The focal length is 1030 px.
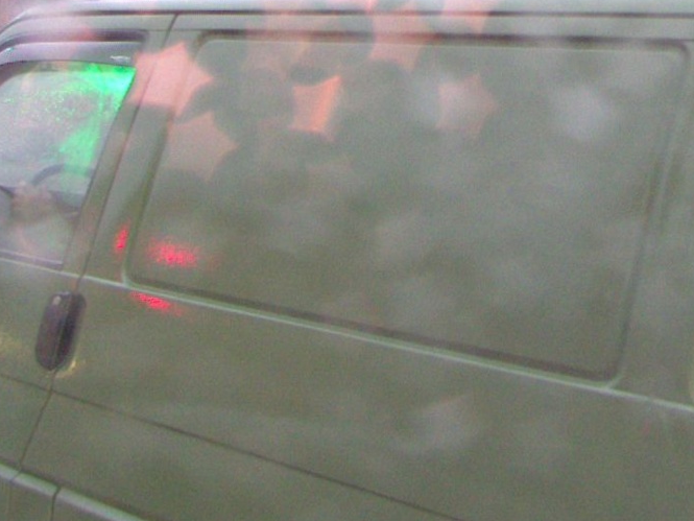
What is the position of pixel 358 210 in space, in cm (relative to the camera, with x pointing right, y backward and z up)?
(2, -172, 8)

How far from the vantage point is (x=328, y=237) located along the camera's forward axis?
1.76 meters

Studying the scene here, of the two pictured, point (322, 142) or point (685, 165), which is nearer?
point (685, 165)

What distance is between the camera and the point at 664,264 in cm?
149

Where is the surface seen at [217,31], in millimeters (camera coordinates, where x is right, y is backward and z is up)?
(-262, -2225, 460)

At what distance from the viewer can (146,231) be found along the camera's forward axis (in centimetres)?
218

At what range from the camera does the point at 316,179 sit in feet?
6.24

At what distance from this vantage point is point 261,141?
204 centimetres

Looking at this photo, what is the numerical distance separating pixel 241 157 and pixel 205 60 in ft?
0.93

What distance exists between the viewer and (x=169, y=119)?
7.26ft

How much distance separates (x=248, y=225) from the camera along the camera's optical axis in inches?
80.1

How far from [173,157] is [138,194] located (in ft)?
0.33

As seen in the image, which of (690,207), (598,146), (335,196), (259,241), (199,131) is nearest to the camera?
(690,207)

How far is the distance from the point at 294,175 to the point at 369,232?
0.32m

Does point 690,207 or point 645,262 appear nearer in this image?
point 690,207

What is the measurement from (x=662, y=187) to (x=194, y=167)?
3.55 ft

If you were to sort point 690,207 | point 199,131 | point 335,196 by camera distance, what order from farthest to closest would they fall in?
point 199,131 → point 335,196 → point 690,207

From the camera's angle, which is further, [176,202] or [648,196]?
[176,202]

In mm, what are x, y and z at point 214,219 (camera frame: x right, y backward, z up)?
(-246, -2069, 78)

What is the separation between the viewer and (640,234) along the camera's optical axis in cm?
136

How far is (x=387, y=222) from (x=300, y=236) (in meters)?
0.27

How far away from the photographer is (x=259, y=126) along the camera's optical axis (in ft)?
6.79

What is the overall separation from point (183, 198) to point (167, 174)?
6 centimetres
